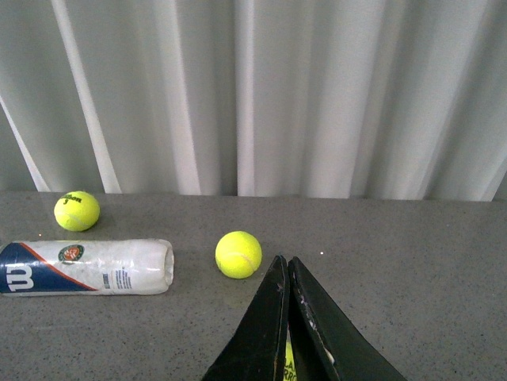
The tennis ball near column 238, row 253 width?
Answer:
65 millimetres
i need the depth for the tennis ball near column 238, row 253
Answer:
433 millimetres
